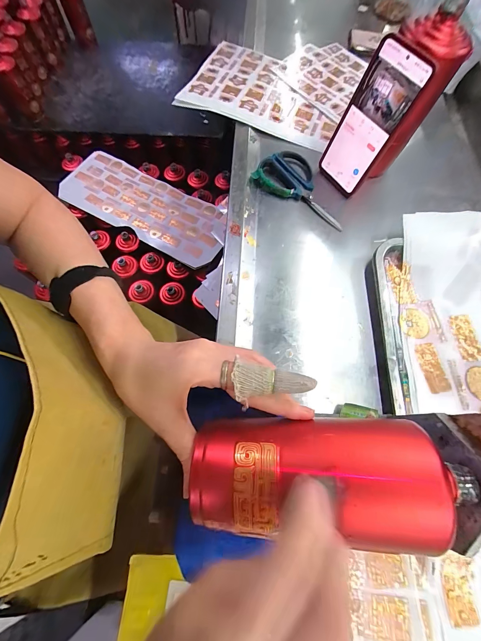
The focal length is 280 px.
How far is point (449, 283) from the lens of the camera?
0.381 meters

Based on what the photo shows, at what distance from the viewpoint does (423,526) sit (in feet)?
0.580

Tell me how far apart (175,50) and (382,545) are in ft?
5.362

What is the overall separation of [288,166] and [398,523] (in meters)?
0.470

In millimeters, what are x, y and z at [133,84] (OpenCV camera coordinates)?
(-431, -951, 1120)

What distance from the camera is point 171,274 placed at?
865 millimetres

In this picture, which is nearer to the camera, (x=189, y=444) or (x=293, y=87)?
(x=189, y=444)

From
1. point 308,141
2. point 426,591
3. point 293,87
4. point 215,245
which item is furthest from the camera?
point 215,245

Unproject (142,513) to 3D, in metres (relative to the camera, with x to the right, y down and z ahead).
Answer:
(-0.131, 0.257, 0.371)

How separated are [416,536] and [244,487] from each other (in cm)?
11.3

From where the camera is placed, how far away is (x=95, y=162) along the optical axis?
3.190ft

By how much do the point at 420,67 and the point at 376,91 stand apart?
5.0cm

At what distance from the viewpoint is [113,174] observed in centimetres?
95.7

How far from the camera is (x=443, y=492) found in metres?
0.180

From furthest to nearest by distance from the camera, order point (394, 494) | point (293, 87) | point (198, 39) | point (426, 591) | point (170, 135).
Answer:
point (198, 39), point (170, 135), point (293, 87), point (426, 591), point (394, 494)

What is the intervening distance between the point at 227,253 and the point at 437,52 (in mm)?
338

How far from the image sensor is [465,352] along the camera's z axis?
353 mm

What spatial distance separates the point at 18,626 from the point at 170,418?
98.1 centimetres

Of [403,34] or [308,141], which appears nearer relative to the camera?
[403,34]

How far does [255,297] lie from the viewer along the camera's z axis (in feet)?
1.201

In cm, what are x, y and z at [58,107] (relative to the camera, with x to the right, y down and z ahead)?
(-67.8, -79.7, 103.8)

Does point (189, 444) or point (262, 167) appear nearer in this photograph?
point (189, 444)

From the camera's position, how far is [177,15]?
1281 millimetres
